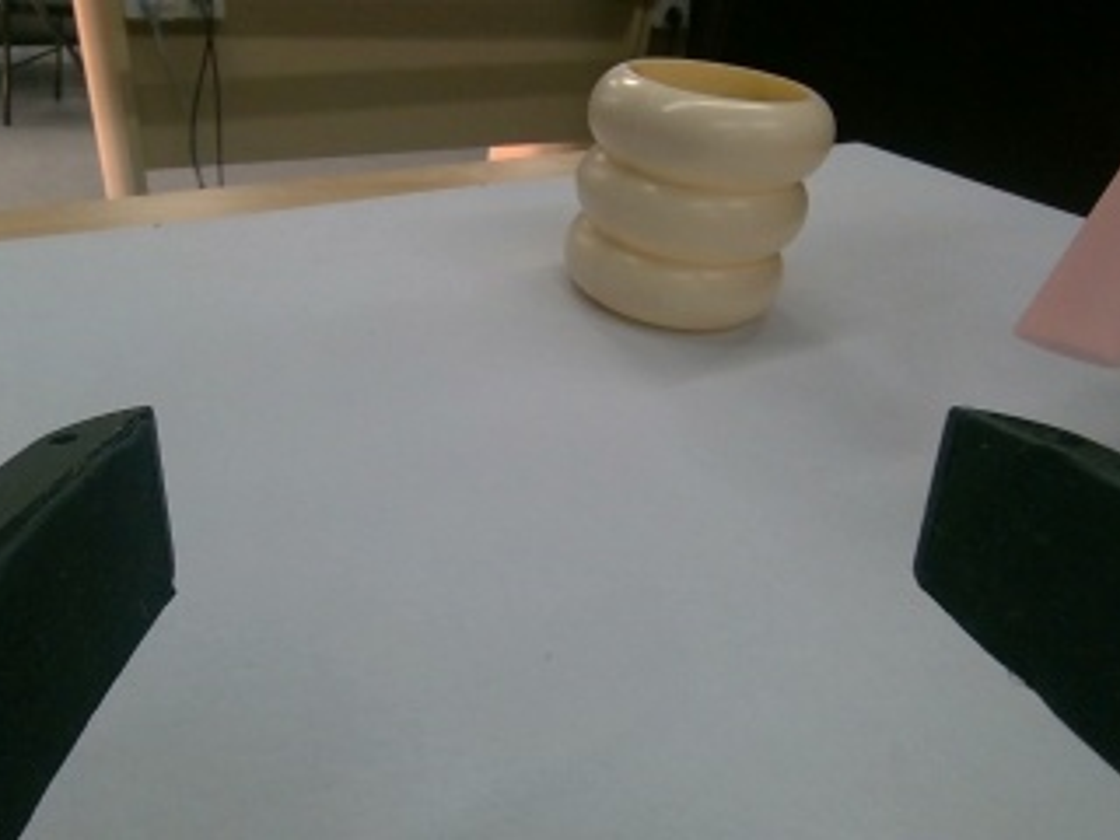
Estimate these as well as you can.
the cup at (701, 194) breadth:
4 in.
